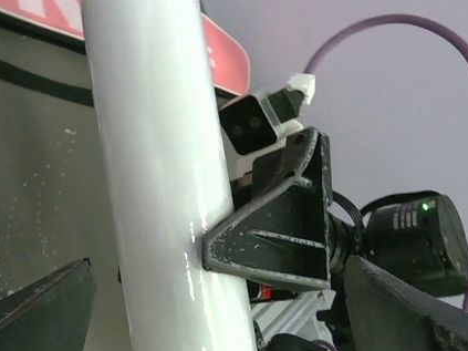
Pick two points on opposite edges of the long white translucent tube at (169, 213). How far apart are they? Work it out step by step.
Physical size ≈ 5.9 cm
Edge pixels: (115, 222), (231, 203)
Size in the image = √((231 - 115)² + (222 - 203)²) = 118 px
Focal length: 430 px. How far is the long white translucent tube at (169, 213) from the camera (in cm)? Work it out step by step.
Depth = focal length · physical size / size in the image = 430 · 5.9 / 118 = 21.5 cm
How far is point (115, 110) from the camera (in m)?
0.21
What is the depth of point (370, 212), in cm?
34.5
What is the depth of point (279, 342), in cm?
50.2
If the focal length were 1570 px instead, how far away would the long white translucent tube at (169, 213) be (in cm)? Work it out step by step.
Depth = focal length · physical size / size in the image = 1570 · 5.9 / 118 = 78.5 cm
